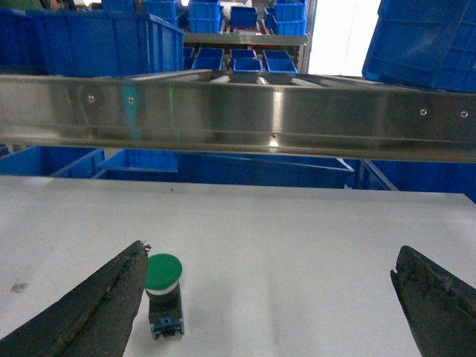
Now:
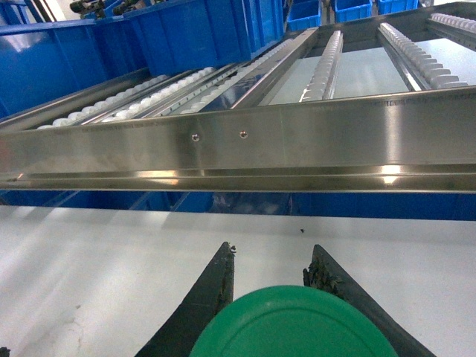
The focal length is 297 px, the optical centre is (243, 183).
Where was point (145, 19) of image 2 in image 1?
[50, 21]
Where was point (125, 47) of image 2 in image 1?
[21, 43]
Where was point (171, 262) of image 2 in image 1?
[51, 209]
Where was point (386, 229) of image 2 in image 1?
[231, 190]
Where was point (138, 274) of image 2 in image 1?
[15, 217]
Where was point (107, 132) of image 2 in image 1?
[6, 84]
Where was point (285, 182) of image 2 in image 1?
[159, 142]
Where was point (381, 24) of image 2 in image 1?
[257, 78]
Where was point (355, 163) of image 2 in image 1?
[206, 129]
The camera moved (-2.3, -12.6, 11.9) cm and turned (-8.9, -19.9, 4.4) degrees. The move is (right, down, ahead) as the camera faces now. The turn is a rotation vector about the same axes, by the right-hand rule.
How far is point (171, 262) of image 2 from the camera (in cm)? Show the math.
In image 1: (51, 209)
Lens distortion: small
Corrected for the turn = (51, 209) rotated by (8.9, 19.9, -4.4) degrees = (175, 171)
Disparity in y = 171 − 262 = -91 px
Pixels from centre = 171 − 183 = -12 px
Depth = (focal length × move down − pixels from centre × move ahead) / disparity = (297 × (-12.6) − (-12) × 11.9) / (-91) = (-3742.2 − (-142.8)) / (-91) = -3599.4 / (-91) = 39.6 cm
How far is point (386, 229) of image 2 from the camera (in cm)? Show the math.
In image 1: (231, 190)
Lens distortion: small
Corrected for the turn = (231, 190) rotated by (8.9, 19.9, -4.4) degrees = (336, 139)
Disparity in y = 139 − 229 = -90 px
Pixels from centre = 139 − 183 = -44 px
Depth = (focal length × move down − pixels from centre × move ahead) / disparity = (297 × (-12.6) − (-44) × 11.9) / (-90) = (-3742.2 − (-523.6)) / (-90) = -3218.6 / (-90) = 35.8 cm
